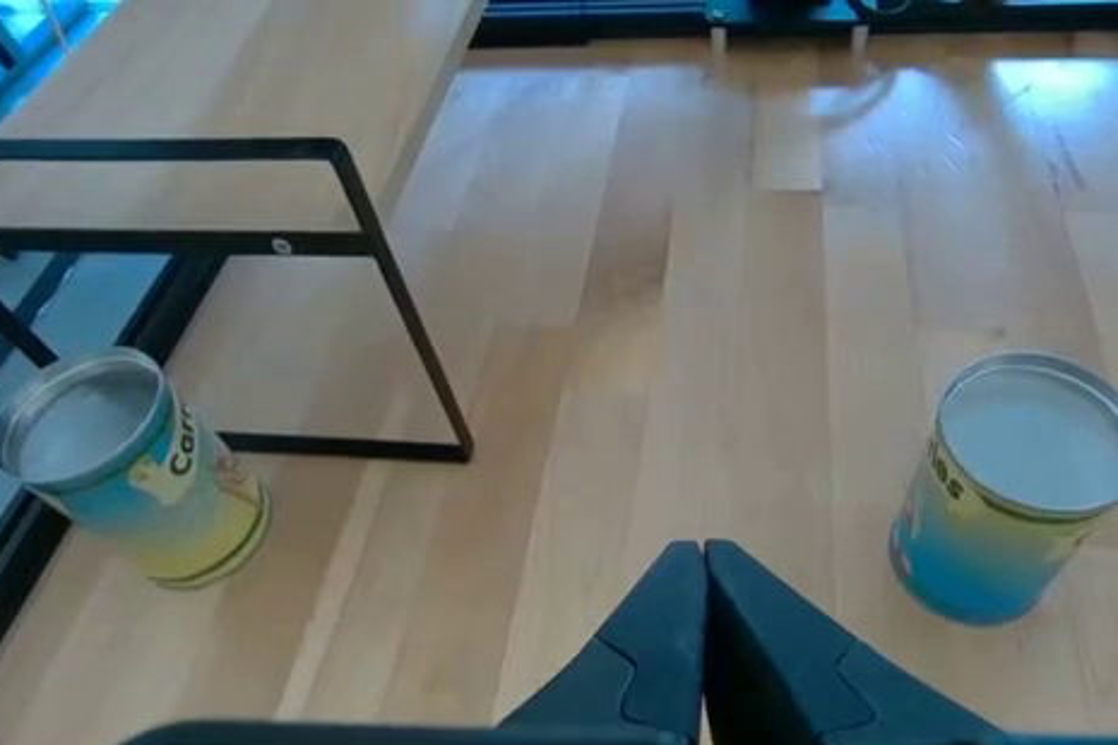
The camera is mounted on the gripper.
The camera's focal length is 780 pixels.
ok so the blue can located at column 1023, row 489 and the yellowish can located at column 123, row 469, which one is further away from the camera in this shot
Answer:
the yellowish can
How far should the jaws open to grab the yellowish can located at column 123, row 469 (mm)?
Answer:
61 millimeters
